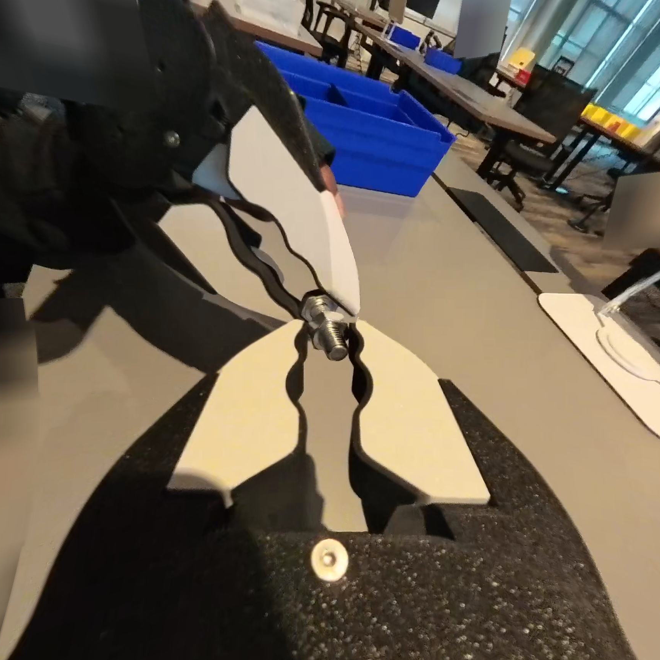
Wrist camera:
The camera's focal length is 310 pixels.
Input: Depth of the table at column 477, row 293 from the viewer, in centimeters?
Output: Around 41.0 centimeters.
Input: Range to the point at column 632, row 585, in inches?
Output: It's about 8.4 inches away.
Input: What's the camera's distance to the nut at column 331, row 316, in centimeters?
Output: I'd say 13.1 centimeters.
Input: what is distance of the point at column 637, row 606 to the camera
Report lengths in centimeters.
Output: The camera is 20.5 centimeters from the point at column 637, row 606.
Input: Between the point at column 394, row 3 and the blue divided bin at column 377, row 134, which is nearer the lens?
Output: Should be the blue divided bin at column 377, row 134.
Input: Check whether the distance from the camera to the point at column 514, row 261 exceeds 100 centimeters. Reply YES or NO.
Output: NO
